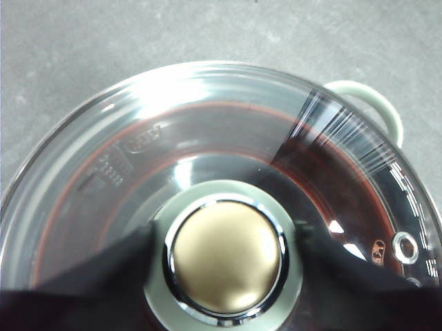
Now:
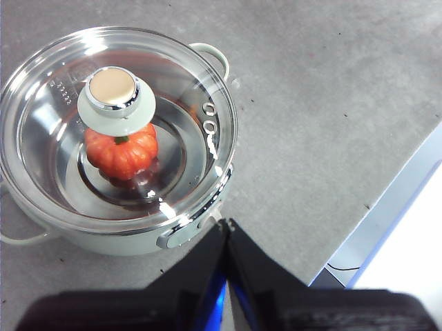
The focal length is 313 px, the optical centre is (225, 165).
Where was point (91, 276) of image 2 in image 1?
out of view
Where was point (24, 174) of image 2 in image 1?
out of view
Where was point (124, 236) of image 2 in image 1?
out of view
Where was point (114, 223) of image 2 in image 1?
out of view
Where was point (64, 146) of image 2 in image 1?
hidden
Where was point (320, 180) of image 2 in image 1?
out of view
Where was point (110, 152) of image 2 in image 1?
hidden
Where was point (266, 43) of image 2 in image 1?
[402, 54]
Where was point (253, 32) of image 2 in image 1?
[380, 36]
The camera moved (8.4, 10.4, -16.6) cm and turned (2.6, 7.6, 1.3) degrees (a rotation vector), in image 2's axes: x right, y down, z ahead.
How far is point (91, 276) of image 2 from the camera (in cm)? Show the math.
Match in image 1: out of view, so can't triangulate
Depth by eye ≈ 39.7 cm
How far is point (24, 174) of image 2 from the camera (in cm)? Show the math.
Match in image 1: out of view, so can't triangulate
Depth by eye ≈ 30.1 cm
